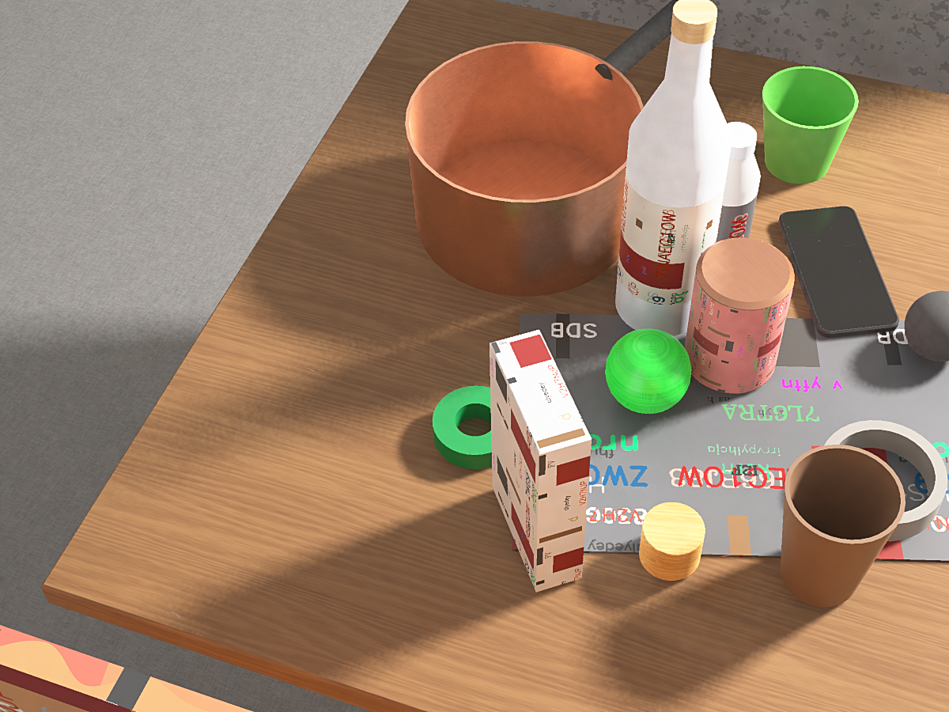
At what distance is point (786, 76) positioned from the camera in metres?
1.284

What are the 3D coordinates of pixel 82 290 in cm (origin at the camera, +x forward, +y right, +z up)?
(219.3, -59.9, 10.0)

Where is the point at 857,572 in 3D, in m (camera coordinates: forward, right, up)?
(0.979, 0.262, -0.148)

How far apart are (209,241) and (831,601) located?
1450mm

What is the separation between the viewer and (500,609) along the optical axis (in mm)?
1032

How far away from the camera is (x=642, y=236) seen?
1107 millimetres

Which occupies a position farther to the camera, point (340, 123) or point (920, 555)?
point (340, 123)

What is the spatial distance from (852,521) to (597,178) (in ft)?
1.400

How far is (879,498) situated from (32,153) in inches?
70.26

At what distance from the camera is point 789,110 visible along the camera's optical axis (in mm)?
1310

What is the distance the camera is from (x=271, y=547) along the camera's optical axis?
3.506 ft

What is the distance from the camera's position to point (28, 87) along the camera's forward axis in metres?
2.498

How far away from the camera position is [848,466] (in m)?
0.993

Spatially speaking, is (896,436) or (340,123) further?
(340,123)

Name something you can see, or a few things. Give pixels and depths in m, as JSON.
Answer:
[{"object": "bottle", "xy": [673, 180], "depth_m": 1.049}, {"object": "box", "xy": [538, 459], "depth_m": 0.907}]

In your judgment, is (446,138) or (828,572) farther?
(446,138)

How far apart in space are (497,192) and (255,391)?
29.7cm

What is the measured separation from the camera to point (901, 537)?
105.5cm
